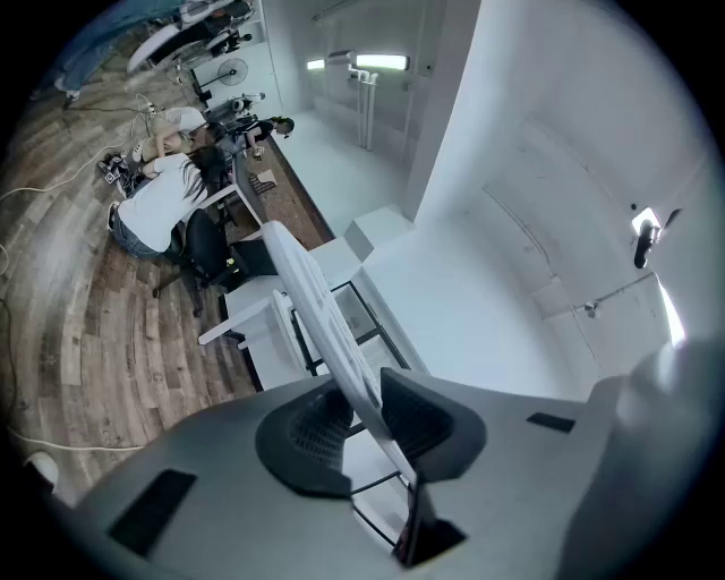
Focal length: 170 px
distance from camera to the point at (246, 222) ... 199 centimetres
the shelf at pixel (365, 337) to the point at (337, 196) dist ... 190 centimetres
distance from camera to the shelf at pixel (365, 337) ... 86 centimetres
the point at (409, 403) camera distance ... 8 centimetres
